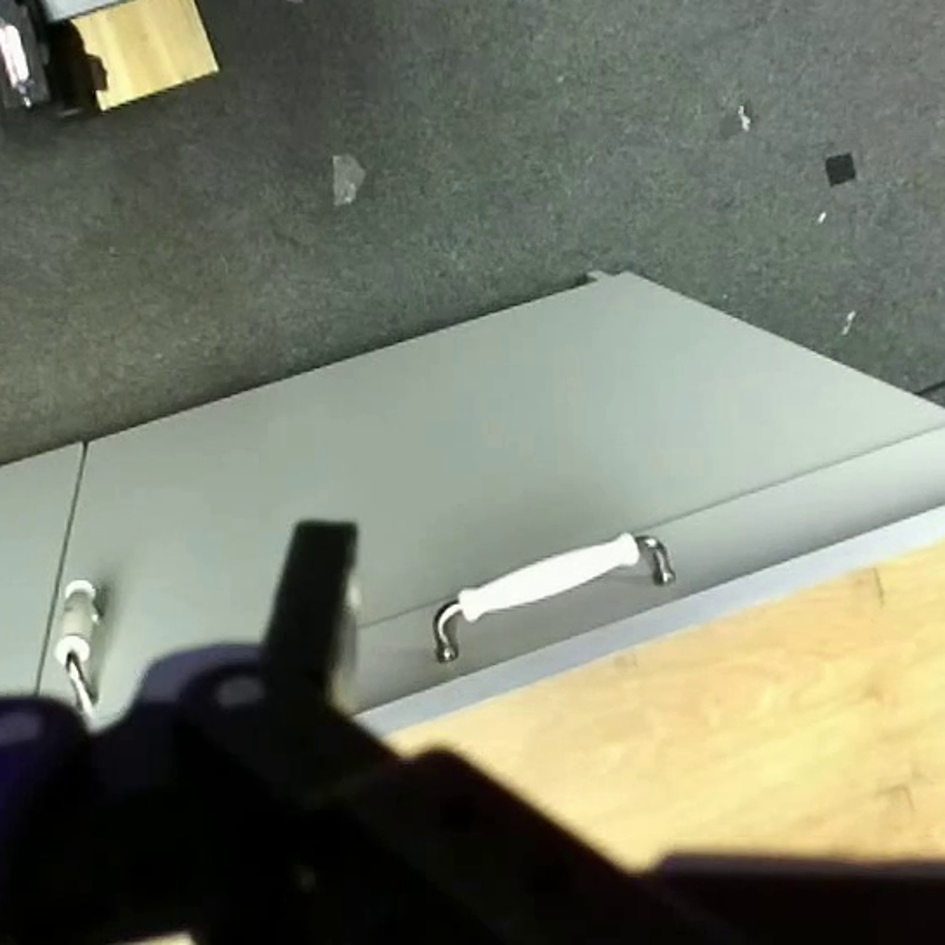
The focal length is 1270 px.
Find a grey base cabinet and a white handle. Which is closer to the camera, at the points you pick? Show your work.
Grey base cabinet: at (495, 428), depth ≈ 107.2 cm
White handle: at (553, 577), depth ≈ 75.2 cm
Compare the depths: 75.2 < 107.2
Closer to the camera: white handle
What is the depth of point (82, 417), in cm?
143.5
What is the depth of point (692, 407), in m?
0.989
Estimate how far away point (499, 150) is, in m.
1.434
